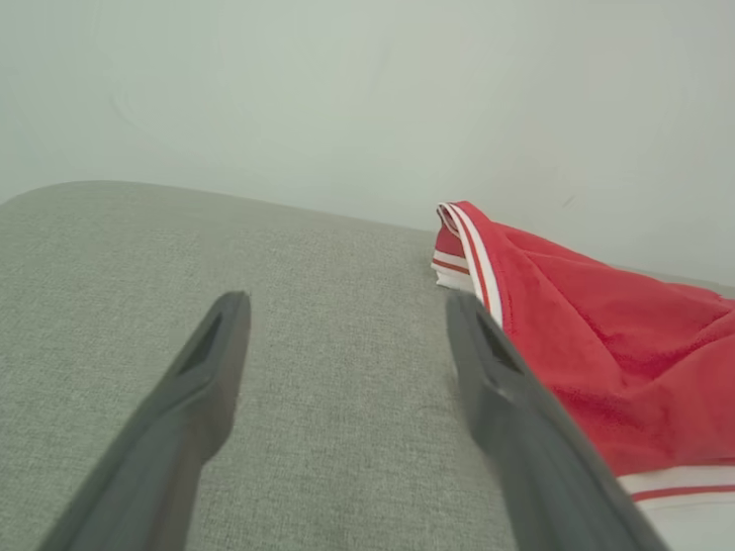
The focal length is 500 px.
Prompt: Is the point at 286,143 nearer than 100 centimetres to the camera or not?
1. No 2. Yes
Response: 2

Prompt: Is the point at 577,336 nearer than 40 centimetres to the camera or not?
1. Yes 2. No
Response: 1

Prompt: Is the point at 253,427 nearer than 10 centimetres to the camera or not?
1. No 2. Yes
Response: 1

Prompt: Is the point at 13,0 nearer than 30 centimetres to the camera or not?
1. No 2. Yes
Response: 1

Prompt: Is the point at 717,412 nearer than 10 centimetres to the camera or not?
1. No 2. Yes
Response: 1

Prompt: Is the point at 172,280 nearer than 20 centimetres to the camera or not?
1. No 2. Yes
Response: 1

